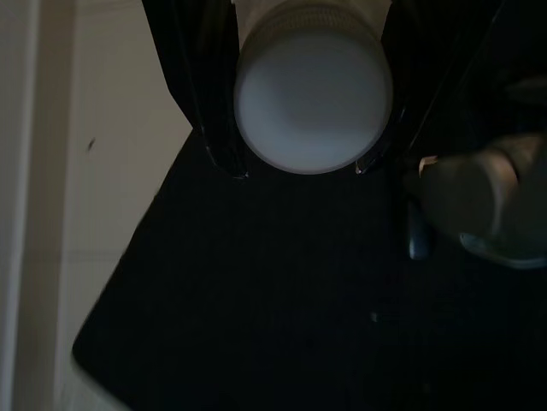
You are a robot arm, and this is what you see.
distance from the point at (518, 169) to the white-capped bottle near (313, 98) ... 24.9 cm
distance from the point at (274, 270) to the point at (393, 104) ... 52.0 cm
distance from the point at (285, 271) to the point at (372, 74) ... 52.4 cm
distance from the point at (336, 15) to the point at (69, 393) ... 75.4 cm
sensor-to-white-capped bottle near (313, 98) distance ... 7.1 cm
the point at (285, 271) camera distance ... 57.6 cm
